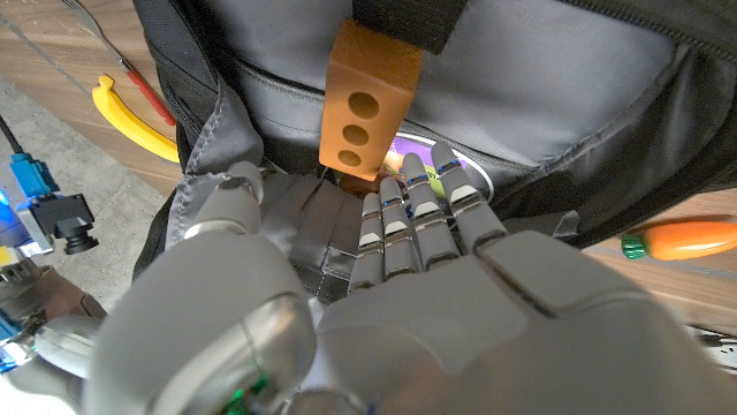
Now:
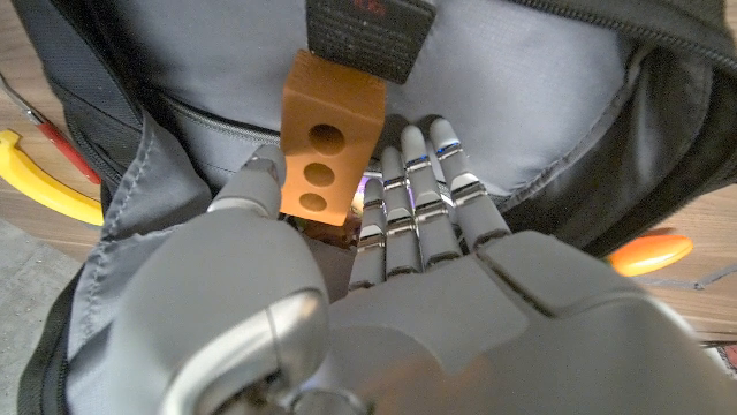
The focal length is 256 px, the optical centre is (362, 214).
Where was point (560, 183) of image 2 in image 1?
[591, 158]
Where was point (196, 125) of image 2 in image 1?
[254, 82]
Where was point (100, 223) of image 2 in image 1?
[175, 159]
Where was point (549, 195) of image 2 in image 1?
[579, 168]
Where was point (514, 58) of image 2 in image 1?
[549, 33]
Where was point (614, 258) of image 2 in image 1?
[653, 238]
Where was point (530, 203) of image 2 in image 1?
[559, 175]
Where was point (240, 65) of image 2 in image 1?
[293, 31]
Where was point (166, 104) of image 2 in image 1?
[231, 62]
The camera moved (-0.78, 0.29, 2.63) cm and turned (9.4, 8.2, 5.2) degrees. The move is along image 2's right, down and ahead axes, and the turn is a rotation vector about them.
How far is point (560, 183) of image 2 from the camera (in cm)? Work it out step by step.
In image 1: (591, 158)
Lens distortion: small
Corrected for the turn = (591, 158) rotated by (-9.4, -8.2, -5.2) degrees = (524, 188)
Parallax in x = 524 - 560 = -36 px
Pixels from centre = 524 - 362 = 162 px
Depth = (focal length * move right - pixels from centre * move ahead) / parallax = (256 * (-0.78) - 162 * 2.63) / (-36) = (-199.68 - 426.06) / (-36) = -625.74 / (-36) = 17.4 cm
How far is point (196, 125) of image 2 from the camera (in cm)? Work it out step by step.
In image 1: (254, 82)
Lens distortion: small, but non-square pixels can throw off triangulation
Depth: about 18.3 cm
